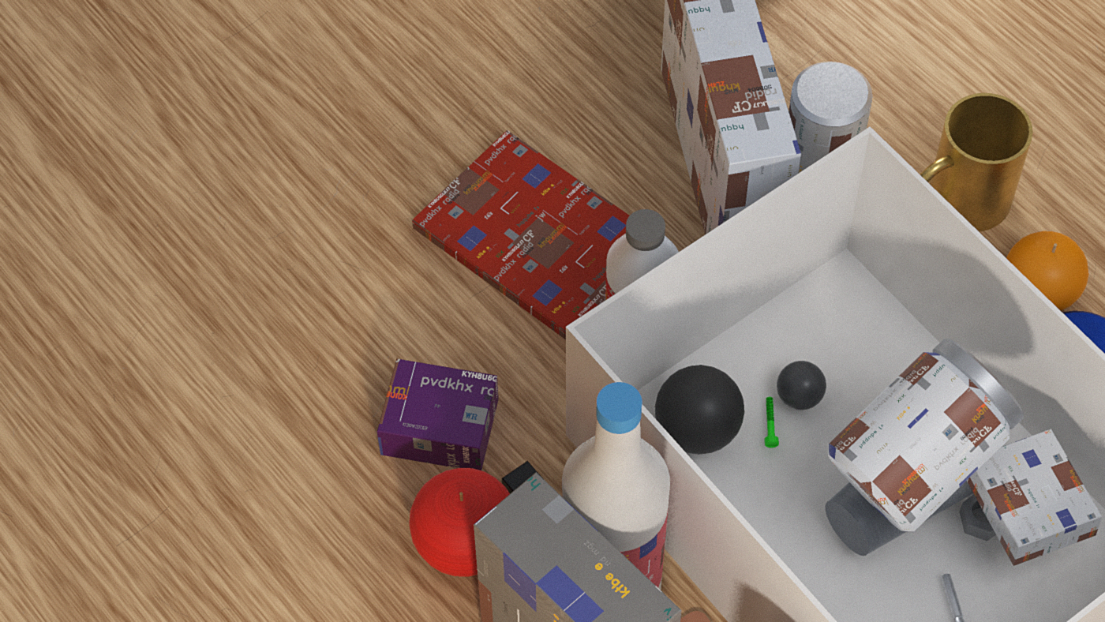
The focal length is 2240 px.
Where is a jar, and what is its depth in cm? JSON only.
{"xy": [926, 434], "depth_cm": 161.3}
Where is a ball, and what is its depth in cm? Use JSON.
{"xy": [700, 409], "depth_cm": 173.5}
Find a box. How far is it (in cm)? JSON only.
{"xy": [726, 105], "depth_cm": 176.3}
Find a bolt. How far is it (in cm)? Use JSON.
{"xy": [771, 436], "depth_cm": 178.4}
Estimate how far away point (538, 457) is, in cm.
179.2
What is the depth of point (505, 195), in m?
1.908
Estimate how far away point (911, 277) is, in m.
1.821
